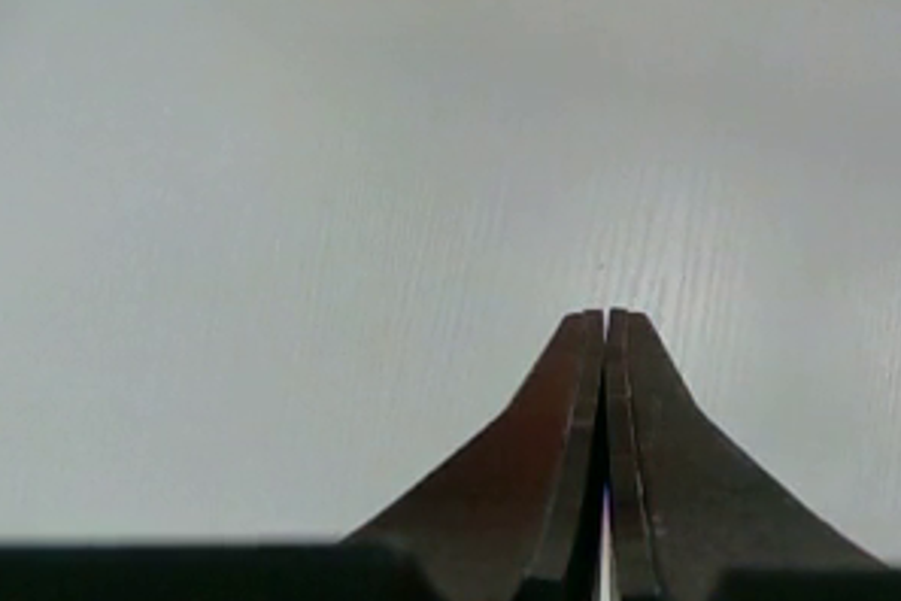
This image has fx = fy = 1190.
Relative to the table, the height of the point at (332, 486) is 0 mm.
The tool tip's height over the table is 343 mm.
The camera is 491 mm above the table.
